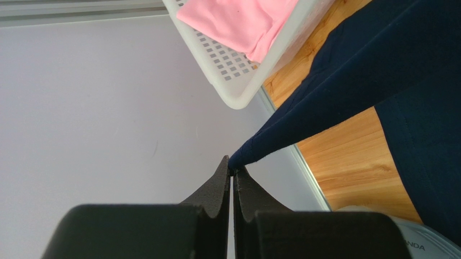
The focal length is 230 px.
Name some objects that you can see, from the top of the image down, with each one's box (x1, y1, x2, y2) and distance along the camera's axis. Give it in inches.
- white plastic basket: [162, 0, 334, 109], 12.2 in
- pink cloth: [177, 0, 298, 63], 12.3 in

